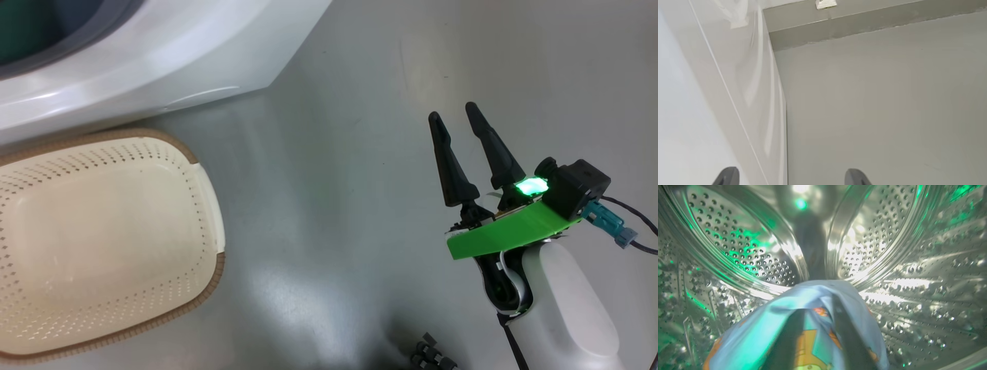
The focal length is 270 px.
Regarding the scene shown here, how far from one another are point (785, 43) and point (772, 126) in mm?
517

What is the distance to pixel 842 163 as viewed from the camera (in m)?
0.515

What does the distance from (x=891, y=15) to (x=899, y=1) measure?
0.049 meters

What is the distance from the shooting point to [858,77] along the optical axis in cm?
74.9

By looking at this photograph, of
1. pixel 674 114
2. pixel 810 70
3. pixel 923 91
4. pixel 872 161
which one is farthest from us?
pixel 810 70

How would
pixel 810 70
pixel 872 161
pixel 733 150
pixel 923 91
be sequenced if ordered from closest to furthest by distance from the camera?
pixel 733 150 < pixel 872 161 < pixel 923 91 < pixel 810 70

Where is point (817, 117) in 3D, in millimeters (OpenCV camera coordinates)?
(-11, 59, 638)

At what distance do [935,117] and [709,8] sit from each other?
1.648 feet

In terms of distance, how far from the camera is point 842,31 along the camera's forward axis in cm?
91.7

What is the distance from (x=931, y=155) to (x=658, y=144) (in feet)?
1.500

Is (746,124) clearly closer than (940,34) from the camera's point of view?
Yes

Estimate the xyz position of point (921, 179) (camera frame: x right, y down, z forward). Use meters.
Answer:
(0.169, 0.150, 0.468)

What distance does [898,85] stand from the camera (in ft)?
2.285

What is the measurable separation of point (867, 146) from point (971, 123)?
0.206 metres

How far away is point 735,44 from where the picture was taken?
298 millimetres

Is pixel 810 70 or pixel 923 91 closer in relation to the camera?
pixel 923 91

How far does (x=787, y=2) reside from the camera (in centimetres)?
97.0

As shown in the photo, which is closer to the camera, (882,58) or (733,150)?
(733,150)

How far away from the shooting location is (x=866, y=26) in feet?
3.042

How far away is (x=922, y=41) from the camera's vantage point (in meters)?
0.853

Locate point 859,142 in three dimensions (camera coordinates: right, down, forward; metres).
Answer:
(0.074, 0.104, 0.556)

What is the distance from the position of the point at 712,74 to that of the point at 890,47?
2.349 ft

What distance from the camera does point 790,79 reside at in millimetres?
787
